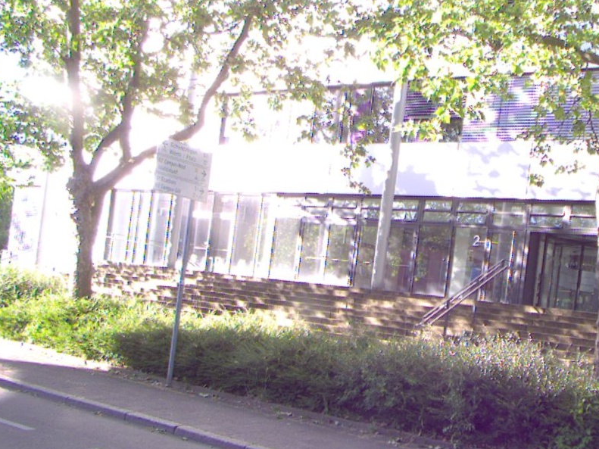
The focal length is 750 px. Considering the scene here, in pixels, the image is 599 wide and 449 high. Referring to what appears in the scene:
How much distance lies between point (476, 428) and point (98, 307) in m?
8.33

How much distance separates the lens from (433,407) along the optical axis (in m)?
8.88

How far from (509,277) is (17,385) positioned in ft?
50.3

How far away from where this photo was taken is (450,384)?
8.77 meters

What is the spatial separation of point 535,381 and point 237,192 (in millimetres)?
22194

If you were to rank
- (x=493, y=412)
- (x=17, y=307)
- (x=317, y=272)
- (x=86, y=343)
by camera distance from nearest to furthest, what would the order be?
1. (x=493, y=412)
2. (x=86, y=343)
3. (x=17, y=307)
4. (x=317, y=272)

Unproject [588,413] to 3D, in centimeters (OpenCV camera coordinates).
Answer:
(310, 193, 757)

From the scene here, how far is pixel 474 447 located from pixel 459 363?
135cm

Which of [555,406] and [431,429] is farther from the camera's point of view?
[431,429]

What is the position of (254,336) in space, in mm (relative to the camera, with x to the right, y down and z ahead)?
(-725, 1784, 12360)

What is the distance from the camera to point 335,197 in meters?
26.9

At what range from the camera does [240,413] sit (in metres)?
9.89

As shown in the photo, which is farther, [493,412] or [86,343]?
[86,343]

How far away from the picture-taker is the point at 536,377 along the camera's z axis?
27.8 feet

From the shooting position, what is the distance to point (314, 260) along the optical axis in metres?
29.7

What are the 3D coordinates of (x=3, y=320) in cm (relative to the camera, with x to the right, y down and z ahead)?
(-552, 178, 1476)

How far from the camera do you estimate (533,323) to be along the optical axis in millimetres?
16430

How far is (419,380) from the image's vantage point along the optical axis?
9272 mm

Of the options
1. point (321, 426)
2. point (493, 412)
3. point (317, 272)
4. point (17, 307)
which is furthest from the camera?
point (317, 272)

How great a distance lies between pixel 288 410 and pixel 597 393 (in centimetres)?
421

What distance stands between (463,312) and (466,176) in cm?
689

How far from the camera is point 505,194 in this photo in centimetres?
2249
